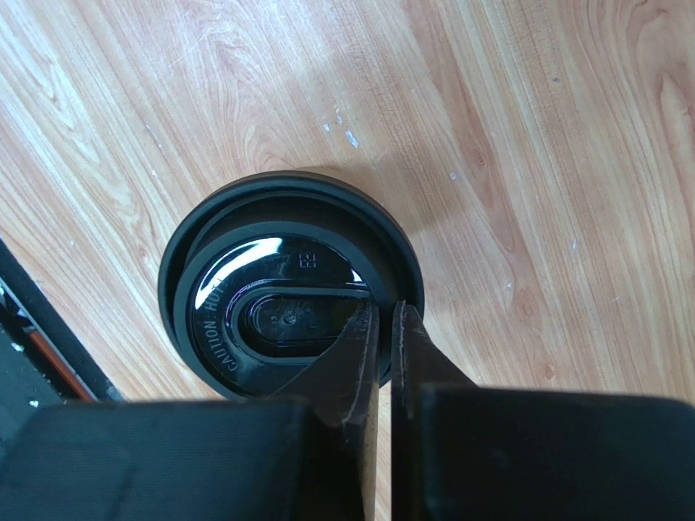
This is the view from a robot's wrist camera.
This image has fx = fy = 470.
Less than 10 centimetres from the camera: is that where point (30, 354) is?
no

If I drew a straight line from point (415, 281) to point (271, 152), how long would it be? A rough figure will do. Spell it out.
twelve centimetres

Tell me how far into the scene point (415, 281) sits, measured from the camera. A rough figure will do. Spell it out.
sixteen centimetres

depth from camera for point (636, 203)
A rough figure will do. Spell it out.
twenty-three centimetres

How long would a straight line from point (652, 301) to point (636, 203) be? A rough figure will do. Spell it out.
six centimetres

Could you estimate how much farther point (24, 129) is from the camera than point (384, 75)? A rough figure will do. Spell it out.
four centimetres

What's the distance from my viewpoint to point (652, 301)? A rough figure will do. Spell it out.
twenty-four centimetres

